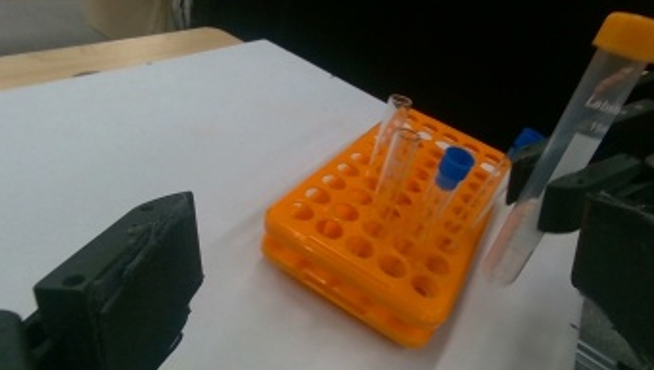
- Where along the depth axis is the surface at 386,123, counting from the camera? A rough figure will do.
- about 28 centimeters
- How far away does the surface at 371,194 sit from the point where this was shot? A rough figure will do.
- about 30 centimeters
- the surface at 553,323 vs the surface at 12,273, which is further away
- the surface at 553,323
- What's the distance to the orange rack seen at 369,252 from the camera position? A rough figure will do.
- about 26 centimeters
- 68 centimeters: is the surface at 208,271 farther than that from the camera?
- no
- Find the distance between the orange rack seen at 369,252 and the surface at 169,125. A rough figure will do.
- about 24 centimeters
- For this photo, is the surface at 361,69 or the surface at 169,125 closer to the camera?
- the surface at 169,125
